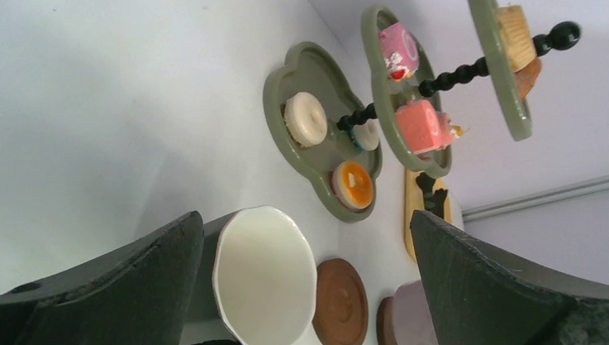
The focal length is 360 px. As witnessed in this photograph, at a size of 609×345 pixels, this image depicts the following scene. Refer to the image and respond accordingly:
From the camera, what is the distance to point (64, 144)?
0.246 meters

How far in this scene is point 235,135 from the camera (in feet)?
1.258

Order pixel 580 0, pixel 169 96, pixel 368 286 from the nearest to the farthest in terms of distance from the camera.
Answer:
1. pixel 169 96
2. pixel 368 286
3. pixel 580 0

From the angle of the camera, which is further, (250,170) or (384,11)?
(384,11)

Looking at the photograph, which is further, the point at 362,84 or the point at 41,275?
the point at 362,84

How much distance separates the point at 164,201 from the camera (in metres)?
0.292

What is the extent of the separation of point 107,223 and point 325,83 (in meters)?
0.415

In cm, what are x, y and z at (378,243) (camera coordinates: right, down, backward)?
(11.7, 11.3, -56.2)

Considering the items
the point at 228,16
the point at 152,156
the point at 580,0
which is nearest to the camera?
the point at 152,156

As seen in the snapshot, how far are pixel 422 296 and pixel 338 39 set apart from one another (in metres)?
0.520

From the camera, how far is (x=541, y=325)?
0.065 metres

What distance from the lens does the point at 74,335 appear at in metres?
0.068

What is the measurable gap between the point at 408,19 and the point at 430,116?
0.320 meters

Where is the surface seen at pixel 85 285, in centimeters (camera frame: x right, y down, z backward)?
(-4.6, 2.4, -7.4)

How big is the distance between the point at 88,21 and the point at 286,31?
1.006 ft

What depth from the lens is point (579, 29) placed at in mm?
360

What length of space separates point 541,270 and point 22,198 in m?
0.266

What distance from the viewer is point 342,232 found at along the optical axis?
1.611 ft

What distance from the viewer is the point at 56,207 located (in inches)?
9.09

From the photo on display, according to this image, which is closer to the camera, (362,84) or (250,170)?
(250,170)

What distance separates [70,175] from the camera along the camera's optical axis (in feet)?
0.797

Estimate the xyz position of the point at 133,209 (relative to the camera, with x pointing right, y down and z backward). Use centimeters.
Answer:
(-13.0, 2.8, -27.0)

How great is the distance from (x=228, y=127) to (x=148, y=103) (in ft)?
0.289
